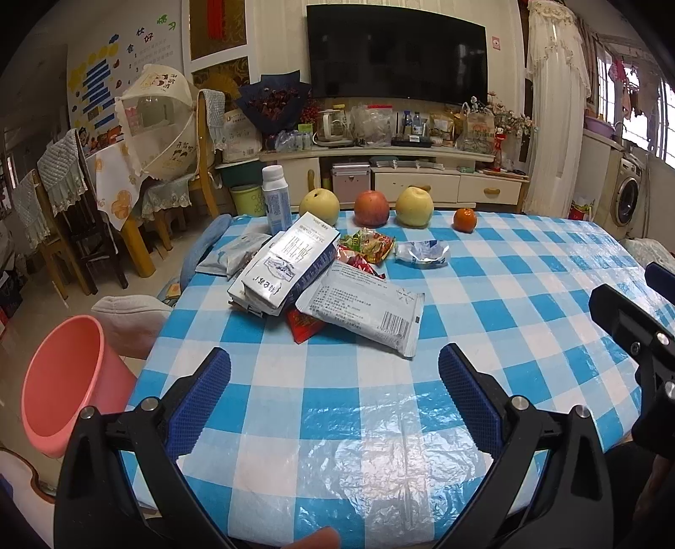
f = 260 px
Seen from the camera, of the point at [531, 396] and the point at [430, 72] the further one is the point at [430, 72].
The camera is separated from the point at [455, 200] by 1488 mm.
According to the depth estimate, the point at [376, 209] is 487 mm from the camera.
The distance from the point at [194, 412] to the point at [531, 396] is 305 mm.
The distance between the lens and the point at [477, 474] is 149 mm.
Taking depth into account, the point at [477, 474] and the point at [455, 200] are 1631 mm apart.
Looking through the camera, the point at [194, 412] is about 72 mm away.
